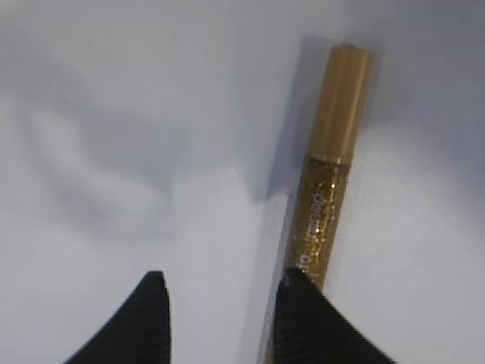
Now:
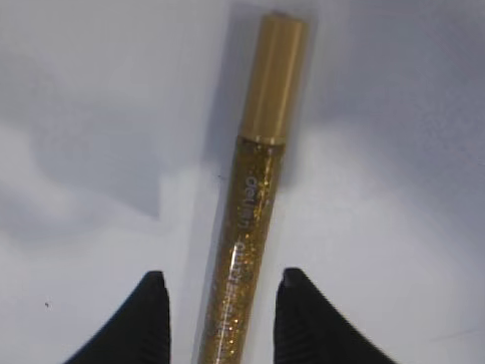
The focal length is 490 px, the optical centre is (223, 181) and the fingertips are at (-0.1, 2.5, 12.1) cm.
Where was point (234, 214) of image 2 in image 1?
[301, 228]
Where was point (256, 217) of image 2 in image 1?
[321, 231]
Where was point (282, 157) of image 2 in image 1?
[347, 176]
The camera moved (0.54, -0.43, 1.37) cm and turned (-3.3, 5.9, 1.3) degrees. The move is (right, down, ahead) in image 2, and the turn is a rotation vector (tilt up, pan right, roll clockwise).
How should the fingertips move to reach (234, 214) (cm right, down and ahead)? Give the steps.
Match in image 1: (301, 228)
Lens distortion: small
Without the rotation = (301, 228) rotated by (3.3, -5.9, -1.3) degrees = (250, 198)
Disparity in x = 250 - 234 = 16 px
Pixels from centre = 250 - 223 = 27 px
Depth = (focal length * move right - pixels from centre * move ahead) / disparity = (490 * 0.54 - 27 * 1.37) / 16 = (264.6 - 36.99) / 16 = 227.61 / 16 = 14.2 cm
Right of the camera = (x - centre x) * depth / focal length = (234 - 223) * 14.2 / 490 = 0.3 cm
Down from the camera = (y - centre y) * depth / focal length = (214 - 181) * 14.2 / 490 = 1.0 cm
Offset = (right, down, depth) - fingertips = (0.3, 1.0, 14.2) - (-0.1, 2.5, 12.1) = (0.4, -1.5, 2.1) cm
Would the fingertips close on that exact spot? no
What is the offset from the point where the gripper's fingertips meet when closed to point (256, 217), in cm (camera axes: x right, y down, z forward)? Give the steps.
Match in image 1: (321, 231)
Lens distortion: small
Without the rotation = (321, 231) rotated by (3.3, -5.9, -1.3) degrees = (270, 200)
Disparity in y = 200 - 217 = -17 px
Pixels from centre = 200 - 181 = 19 px
Depth = (focal length * move down - pixels from centre * move ahead) / disparity = (490 * (-0.43) - 19 * 1.37) / (-17) = (-210.7 - 26.03) / (-17) = -236.73 / (-17) = 13.9 cm
Right of the camera = (x - centre x) * depth / focal length = (256 - 223) * 13.9 / 490 = 0.9 cm
Down from the camera = (y - centre y) * depth / focal length = (217 - 181) * 13.9 / 490 = 1.0 cm
Offset = (right, down, depth) - fingertips = (0.9, 1.0, 13.9) - (-0.1, 2.5, 12.1) = (1.0, -1.5, 1.8) cm
Would the fingertips close on that exact spot? no
